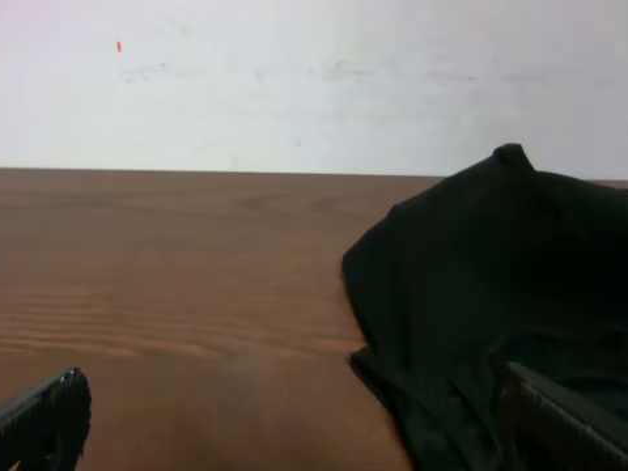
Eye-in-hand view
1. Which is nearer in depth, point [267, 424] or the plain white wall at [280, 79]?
point [267, 424]
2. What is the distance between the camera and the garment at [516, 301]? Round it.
~39 cm
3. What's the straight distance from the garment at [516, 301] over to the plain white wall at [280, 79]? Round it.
~38 cm
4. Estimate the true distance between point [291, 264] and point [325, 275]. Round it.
~4 cm
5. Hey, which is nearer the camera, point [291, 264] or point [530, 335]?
point [530, 335]
